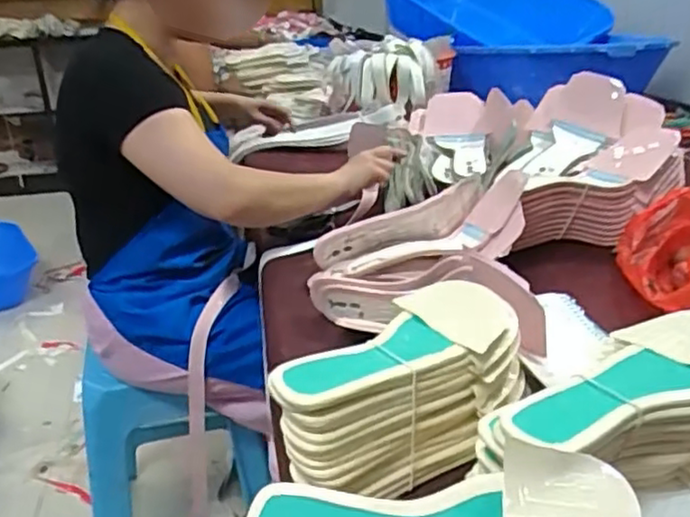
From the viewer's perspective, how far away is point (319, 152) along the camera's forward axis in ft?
4.758

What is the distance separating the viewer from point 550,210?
938 mm

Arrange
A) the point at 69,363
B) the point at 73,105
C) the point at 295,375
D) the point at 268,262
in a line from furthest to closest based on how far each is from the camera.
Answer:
the point at 69,363 > the point at 73,105 > the point at 268,262 > the point at 295,375

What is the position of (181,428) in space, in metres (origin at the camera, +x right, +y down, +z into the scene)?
(-0.366, 0.374, 1.477)

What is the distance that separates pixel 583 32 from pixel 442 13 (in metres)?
0.410

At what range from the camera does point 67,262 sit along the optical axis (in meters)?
2.516

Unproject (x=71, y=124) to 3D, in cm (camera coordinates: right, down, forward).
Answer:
(-43.5, -21.3, 105.2)

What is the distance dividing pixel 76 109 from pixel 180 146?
0.302m

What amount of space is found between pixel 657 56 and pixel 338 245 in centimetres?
117.1

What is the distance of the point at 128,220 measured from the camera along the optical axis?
1.025 m

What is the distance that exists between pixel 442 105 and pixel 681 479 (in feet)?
2.640

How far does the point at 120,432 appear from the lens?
1.115 meters

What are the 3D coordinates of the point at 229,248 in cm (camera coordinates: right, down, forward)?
(-18.5, -1.6, 106.1)

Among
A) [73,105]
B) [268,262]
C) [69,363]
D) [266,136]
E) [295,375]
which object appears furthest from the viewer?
[69,363]

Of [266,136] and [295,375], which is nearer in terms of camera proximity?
[295,375]

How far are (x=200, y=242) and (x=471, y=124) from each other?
1.752 feet

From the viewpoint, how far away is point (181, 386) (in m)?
1.049

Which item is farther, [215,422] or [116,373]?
[215,422]

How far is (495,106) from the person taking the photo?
1.195 metres

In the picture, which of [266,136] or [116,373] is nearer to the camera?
[116,373]

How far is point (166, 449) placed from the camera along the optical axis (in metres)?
1.517

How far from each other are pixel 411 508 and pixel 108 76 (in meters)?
0.825

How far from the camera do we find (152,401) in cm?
111.8
